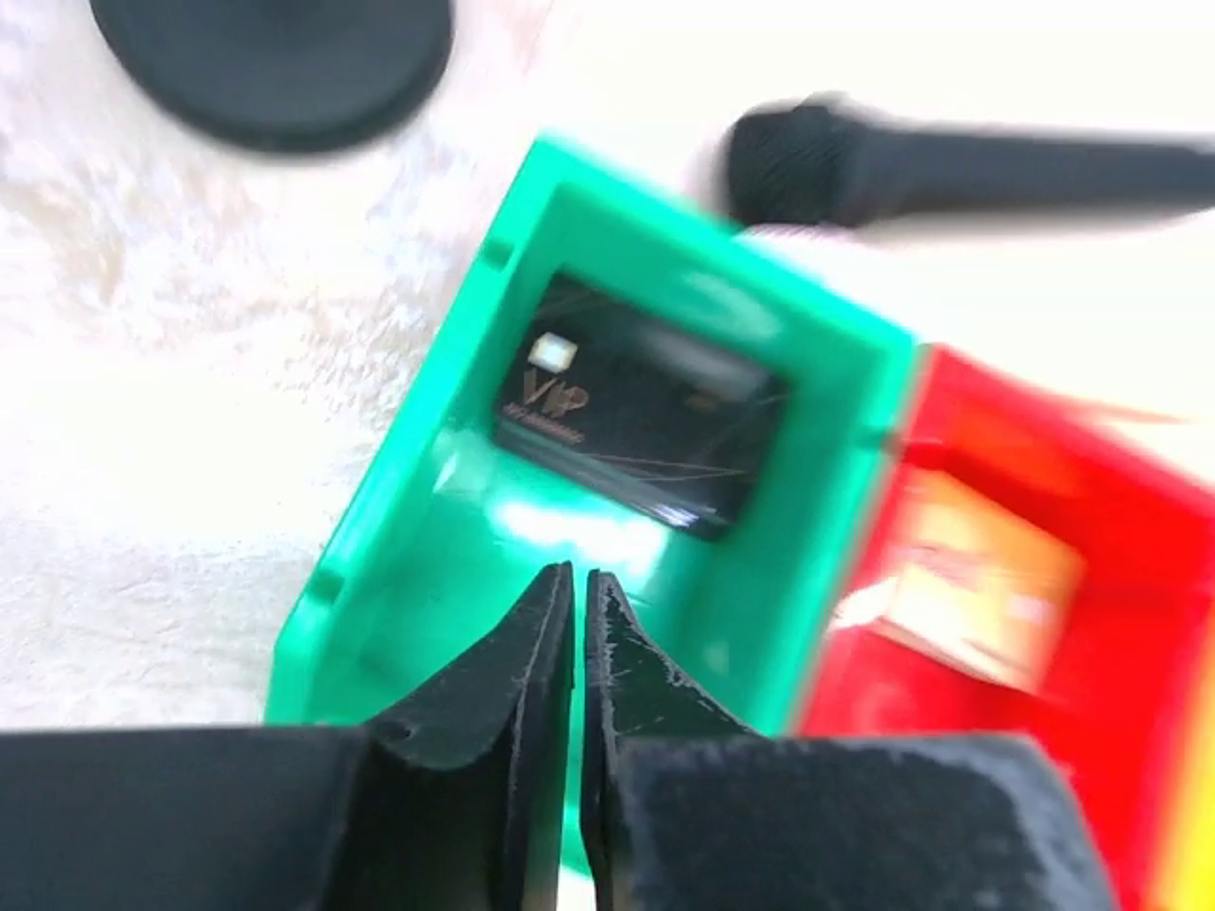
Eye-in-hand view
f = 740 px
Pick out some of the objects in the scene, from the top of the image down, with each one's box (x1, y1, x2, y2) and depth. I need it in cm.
- black round disc: [91, 0, 452, 152], 23.6 cm
- black microphone: [725, 99, 1215, 228], 24.4 cm
- green plastic bin: [266, 139, 917, 733], 24.4 cm
- black card: [495, 273, 788, 539], 24.1 cm
- red plastic bin: [801, 347, 1215, 911], 23.3 cm
- orange card: [879, 473, 1082, 691], 25.6 cm

